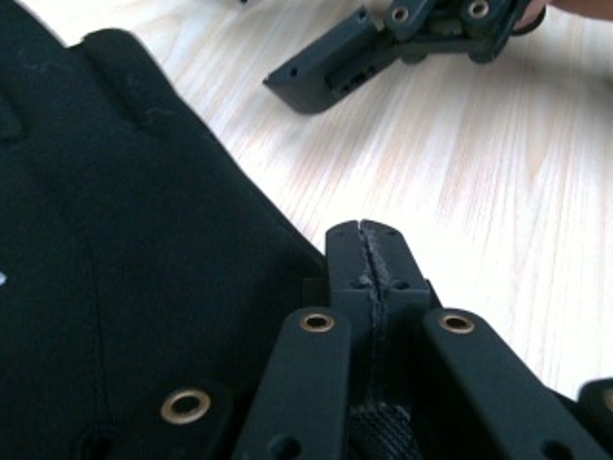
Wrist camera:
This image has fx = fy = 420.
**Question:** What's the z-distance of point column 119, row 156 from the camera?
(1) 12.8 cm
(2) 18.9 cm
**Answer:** (1)

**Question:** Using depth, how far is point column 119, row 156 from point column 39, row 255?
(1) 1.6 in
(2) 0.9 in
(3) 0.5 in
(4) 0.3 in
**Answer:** (1)

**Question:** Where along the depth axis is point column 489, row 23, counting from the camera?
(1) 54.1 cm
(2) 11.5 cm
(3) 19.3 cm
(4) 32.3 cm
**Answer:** (2)

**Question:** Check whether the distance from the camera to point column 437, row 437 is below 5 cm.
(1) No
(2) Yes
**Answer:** (1)

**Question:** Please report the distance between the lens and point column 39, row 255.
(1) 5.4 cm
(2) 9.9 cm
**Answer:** (2)

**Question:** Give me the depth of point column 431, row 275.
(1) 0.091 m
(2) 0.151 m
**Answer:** (2)

